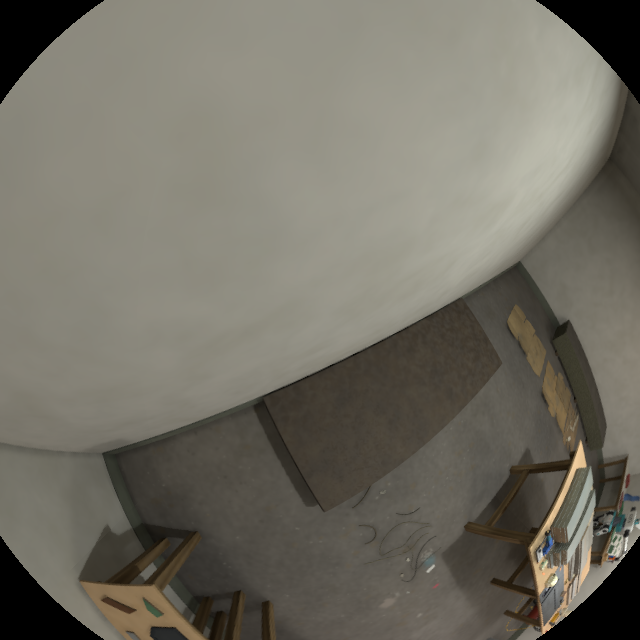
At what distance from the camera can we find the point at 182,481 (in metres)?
1.057

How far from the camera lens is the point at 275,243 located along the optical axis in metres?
0.327

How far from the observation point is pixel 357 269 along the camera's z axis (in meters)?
0.525

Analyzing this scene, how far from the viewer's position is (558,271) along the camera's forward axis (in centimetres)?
234.3

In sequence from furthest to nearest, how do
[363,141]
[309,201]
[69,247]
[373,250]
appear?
[373,250] → [309,201] → [363,141] → [69,247]

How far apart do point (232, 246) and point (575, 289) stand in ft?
15.394

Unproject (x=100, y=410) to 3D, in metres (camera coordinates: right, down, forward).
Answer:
(-0.676, 0.279, 0.448)

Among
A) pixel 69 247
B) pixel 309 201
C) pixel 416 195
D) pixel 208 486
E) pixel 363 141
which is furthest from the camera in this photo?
pixel 208 486

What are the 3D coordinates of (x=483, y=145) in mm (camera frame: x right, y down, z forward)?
(327, -349, 288)

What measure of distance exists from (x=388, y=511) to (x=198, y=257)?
1.815 m

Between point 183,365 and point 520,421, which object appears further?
point 520,421

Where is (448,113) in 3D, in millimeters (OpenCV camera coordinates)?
(190, -305, 208)

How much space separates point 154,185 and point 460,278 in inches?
59.87

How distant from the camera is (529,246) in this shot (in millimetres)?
2158

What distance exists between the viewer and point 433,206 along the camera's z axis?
1.397 ft

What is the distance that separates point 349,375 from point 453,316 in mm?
1189

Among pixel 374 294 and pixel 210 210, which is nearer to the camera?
pixel 210 210

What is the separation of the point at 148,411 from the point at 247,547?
116.5 centimetres

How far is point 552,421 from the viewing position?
1760 mm

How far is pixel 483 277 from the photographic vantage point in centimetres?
186.3

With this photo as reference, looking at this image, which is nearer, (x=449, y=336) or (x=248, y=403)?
(x=248, y=403)

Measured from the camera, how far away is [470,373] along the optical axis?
164.8 centimetres

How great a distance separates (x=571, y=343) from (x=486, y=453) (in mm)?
2536
